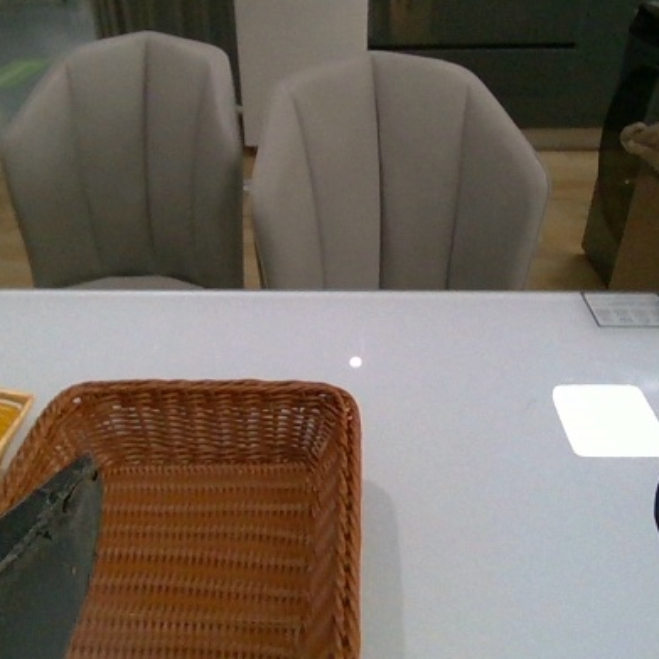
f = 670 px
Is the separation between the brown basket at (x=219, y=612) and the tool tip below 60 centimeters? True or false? True
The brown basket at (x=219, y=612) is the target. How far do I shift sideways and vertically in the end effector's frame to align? Left 7.6 centimeters, down 30.7 centimeters
